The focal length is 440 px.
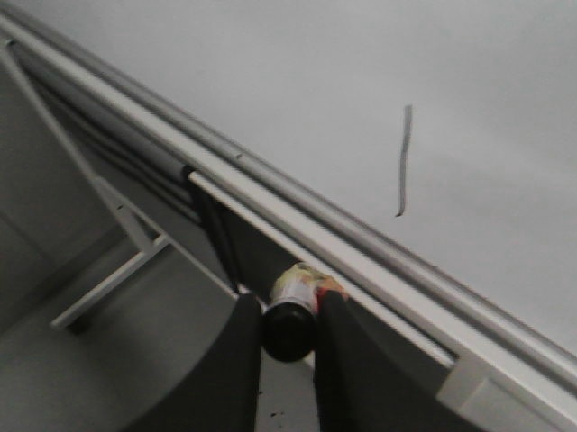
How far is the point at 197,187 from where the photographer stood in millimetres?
486

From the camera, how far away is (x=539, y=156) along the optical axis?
15.7cm

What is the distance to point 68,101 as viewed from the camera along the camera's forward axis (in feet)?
1.99

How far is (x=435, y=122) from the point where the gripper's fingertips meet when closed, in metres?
0.11

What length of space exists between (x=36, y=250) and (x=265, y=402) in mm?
663

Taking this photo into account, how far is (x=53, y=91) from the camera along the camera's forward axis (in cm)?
62.8

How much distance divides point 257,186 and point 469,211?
19.8 cm

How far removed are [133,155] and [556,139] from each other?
492 millimetres

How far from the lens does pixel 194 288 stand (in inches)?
48.20

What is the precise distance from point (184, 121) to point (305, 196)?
0.13m

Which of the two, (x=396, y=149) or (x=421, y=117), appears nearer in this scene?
(x=421, y=117)

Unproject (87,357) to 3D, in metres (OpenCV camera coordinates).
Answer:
(-0.518, 0.384, 1.129)

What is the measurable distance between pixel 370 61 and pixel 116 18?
0.23m

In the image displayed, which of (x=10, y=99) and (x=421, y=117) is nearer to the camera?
(x=421, y=117)

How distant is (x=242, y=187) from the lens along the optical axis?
1.210 ft

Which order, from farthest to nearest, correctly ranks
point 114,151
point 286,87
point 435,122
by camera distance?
point 114,151 → point 286,87 → point 435,122

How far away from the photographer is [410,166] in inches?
8.10

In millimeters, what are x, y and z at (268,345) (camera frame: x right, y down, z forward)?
(-6, 33, 104)

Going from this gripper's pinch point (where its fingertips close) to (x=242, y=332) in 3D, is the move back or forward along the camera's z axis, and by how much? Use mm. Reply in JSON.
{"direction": "back", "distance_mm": 26}

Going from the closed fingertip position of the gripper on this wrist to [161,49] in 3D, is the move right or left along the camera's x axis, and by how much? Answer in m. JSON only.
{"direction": "left", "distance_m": 0.090}

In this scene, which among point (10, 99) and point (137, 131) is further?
point (10, 99)

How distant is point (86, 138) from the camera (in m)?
0.65

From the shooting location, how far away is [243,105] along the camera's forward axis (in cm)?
27.7

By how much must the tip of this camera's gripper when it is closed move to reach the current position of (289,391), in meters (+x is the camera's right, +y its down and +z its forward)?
(-0.006, 0.402, 0.925)

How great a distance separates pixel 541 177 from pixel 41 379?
4.132 feet

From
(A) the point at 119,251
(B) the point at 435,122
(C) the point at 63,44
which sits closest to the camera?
(B) the point at 435,122

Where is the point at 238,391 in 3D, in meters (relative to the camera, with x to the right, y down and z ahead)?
(-0.009, 0.030, 0.072)
